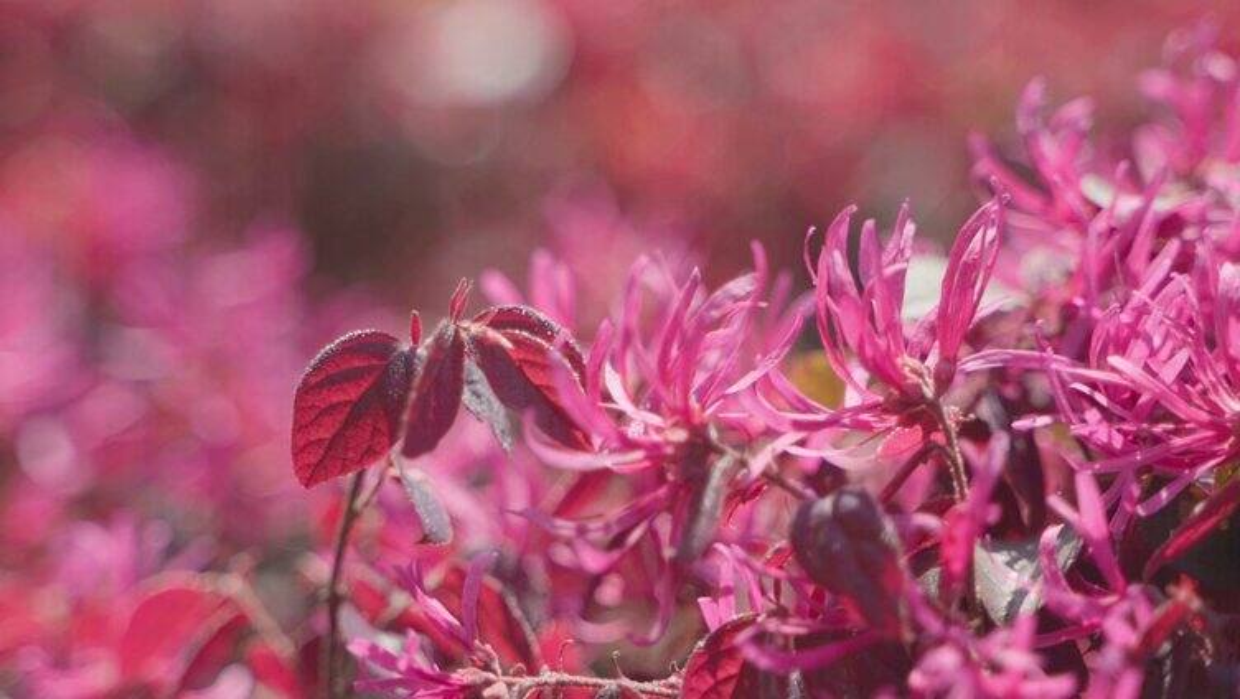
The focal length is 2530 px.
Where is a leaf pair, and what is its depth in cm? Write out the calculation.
Position in the image: (431, 388)
Opposite edges: (295, 424), (579, 351)
Size in pixels = √((579 - 295)² + (424 - 351)²) = 293 px
Physical size ≈ 4.7 cm
Distance from the camera = focal length × physical size / size in pixels = 2530 × 4.7 / 293 = 40.6 cm
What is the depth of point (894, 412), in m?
0.387
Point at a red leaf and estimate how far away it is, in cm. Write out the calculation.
Position in the image: (350, 406)
Opposite edges: (307, 487), (386, 333)
Size in pixels = √((386 - 307)² + (487 - 333)²) = 173 px
Physical size ≈ 2.8 cm
Distance from the camera = focal length × physical size / size in pixels = 2530 × 2.8 / 173 = 40.9 cm
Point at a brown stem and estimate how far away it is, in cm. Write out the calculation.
Position in the image: (950, 449)
Opposite edges: (937, 399), (963, 498)
Size in pixels = √((963 - 937)² + (498 - 399)²) = 102 px
Physical size ≈ 1.5 cm
Distance from the camera = focal length × physical size / size in pixels = 2530 × 1.5 / 102 = 37.2 cm
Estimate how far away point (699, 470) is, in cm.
37.8
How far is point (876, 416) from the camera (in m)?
0.389
